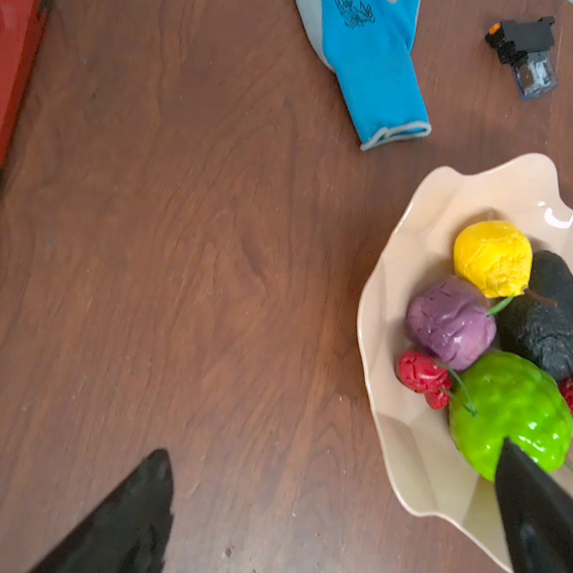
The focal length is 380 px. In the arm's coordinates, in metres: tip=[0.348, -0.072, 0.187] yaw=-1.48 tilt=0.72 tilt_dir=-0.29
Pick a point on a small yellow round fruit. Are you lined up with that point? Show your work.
Small yellow round fruit: pixel (491, 249)
Going straight down, the gripper lands at: (250, 375)
Gap right in the picture ~ 0.156 m
Gap up in the picture ~ 0.079 m
Picture right, in the arm's axes = (cos(yaw), sin(yaw)) = (cos(-1.48), sin(-1.48)) = (0.091, -0.996)
Picture up, in the arm's axes = (-sin(yaw), cos(yaw)) = (0.996, 0.091)
Move = gap right * picture right + gap up * picture up = 0.156 * (0.091, -0.996) + 0.079 * (0.996, 0.091) = (0.093, -0.148) m
Target = tip + move = (0.348, -0.072) + (0.093, -0.148) = (0.441, -0.220) m
Length of the move = sqrt(0.093**2 + (-0.148)**2) = 0.175 m
Lined up (within 0.02 m)? 0.175 >= 0.02, so no
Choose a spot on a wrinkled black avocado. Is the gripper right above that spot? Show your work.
Wrinkled black avocado: pixel (541, 332)
Going straight down, the gripper lands at: (250, 375)
Gap right in the picture ~ 0.199 m
Gap up in the picture ~ 0.025 m
Picture right, in the arm's axes = (cos(yaw), sin(yaw)) = (cos(-1.48), sin(-1.48)) = (0.091, -0.996)
Picture up, in the arm's axes = (-sin(yaw), cos(yaw)) = (0.996, 0.091)
Move = gap right * picture right + gap up * picture up = 0.199 * (0.091, -0.996) + 0.025 * (0.996, 0.091) = (0.043, -0.196) m
Target = tip + move = (0.348, -0.072) + (0.043, -0.196) = (0.391, -0.268) m
Length of the move = sqrt(0.043**2 + (-0.196)**2) = 0.201 m
Lined up (within 0.02 m)? 0.201 >= 0.02, so no
